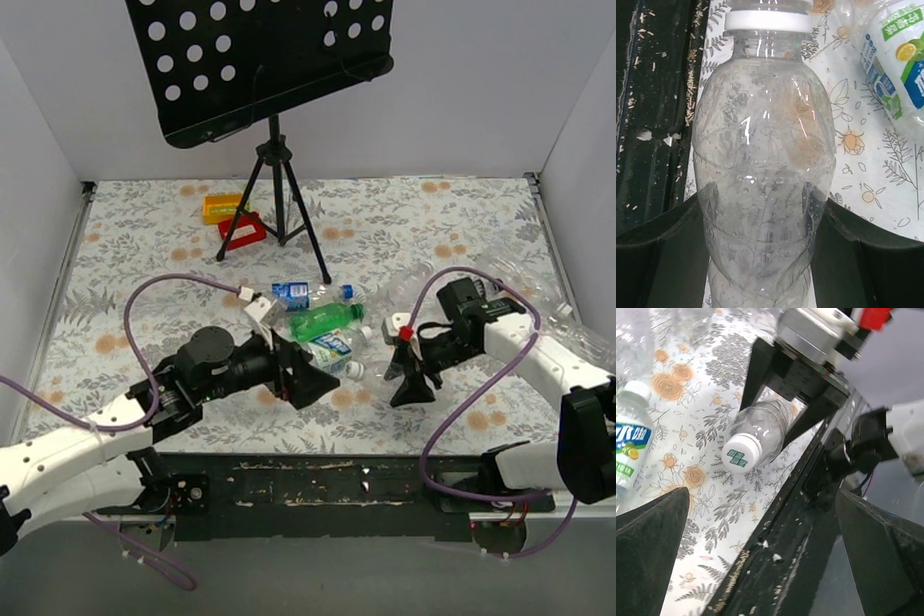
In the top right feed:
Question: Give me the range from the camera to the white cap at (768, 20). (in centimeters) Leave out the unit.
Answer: 8.1

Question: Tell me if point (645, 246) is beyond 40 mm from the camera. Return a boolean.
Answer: True

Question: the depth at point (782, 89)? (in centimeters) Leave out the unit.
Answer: 8.1

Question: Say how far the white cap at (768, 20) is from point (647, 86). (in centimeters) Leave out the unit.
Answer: 23.2

